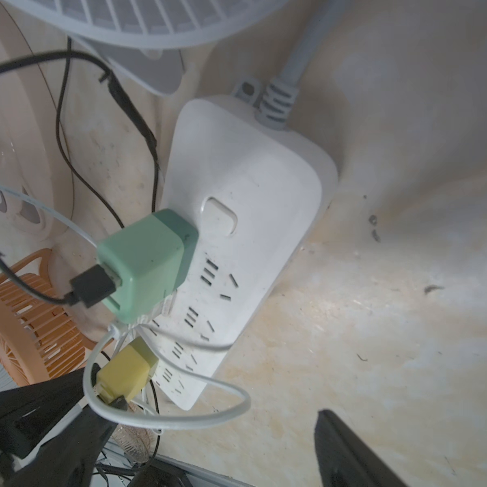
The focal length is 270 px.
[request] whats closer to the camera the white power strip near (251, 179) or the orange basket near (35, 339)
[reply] It's the white power strip.
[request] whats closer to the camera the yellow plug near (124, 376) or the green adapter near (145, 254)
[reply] It's the green adapter.
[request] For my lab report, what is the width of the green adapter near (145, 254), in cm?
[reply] Around 5 centimetres across.
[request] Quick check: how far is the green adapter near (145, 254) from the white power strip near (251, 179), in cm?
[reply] Somewhere around 5 centimetres.
